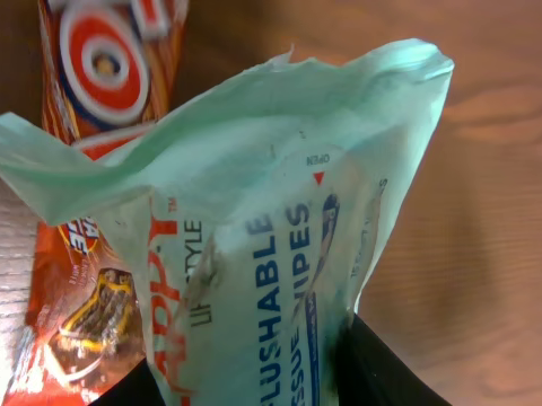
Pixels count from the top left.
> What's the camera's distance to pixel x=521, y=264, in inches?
The depth is 12.1 in.
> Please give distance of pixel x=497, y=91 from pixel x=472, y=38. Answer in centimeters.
My estimate is 4.5 cm.
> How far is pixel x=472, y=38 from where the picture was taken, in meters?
Its depth is about 0.222 m.
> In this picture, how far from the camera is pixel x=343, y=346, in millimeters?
Estimated at 74 mm.
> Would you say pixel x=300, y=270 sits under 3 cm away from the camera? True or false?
false
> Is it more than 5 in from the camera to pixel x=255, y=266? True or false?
false
